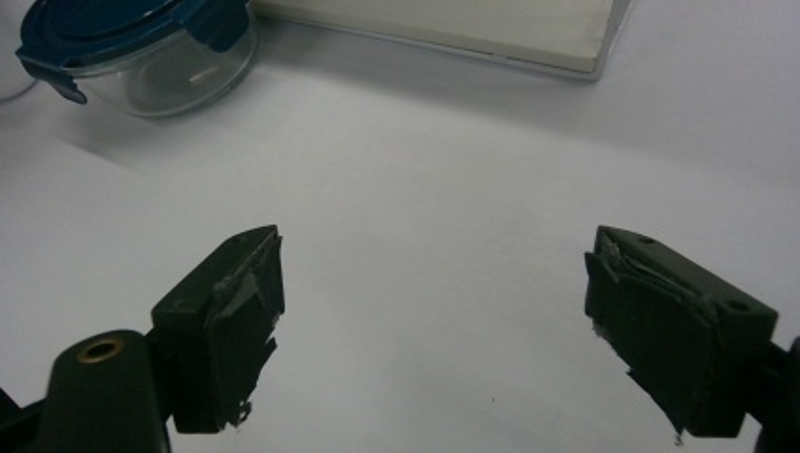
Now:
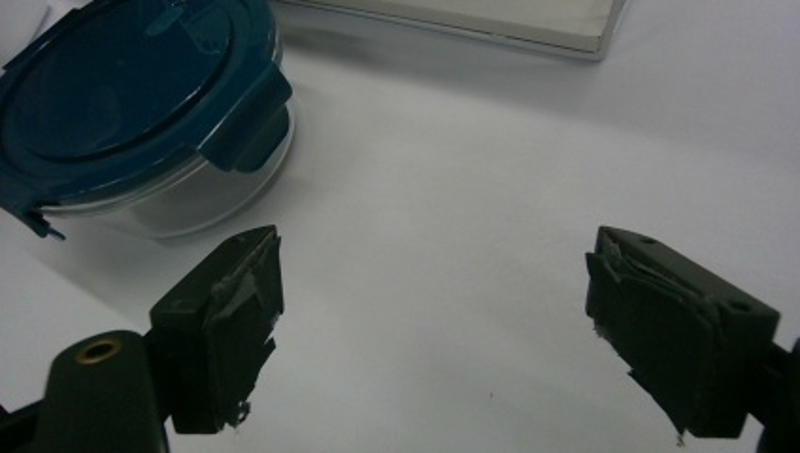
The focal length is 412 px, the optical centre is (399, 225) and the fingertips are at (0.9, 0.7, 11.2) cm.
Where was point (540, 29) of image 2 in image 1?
[538, 50]
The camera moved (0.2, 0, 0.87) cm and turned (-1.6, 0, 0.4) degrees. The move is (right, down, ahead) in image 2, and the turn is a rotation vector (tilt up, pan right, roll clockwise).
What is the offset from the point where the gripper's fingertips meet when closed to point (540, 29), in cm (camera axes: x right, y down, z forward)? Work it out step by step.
In image 1: (538, 50)
Lens distortion: small
Without the rotation = (538, 50) rotated by (1.6, 0, -0.4) degrees = (538, 35)
Disparity in y = 35 − 29 = 6 px, too small to triangulate
Estimated depth ≈ 22.6 cm
Right of the camera ≈ 7.8 cm
Down from the camera ≈ -10.9 cm
Offset = (right, down, depth) − fingertips = (7.8, -10.9, 22.6) − (0.9, 0.7, 11.2) = (6.9, -11.6, 11.4) cm
Between the fingers? no
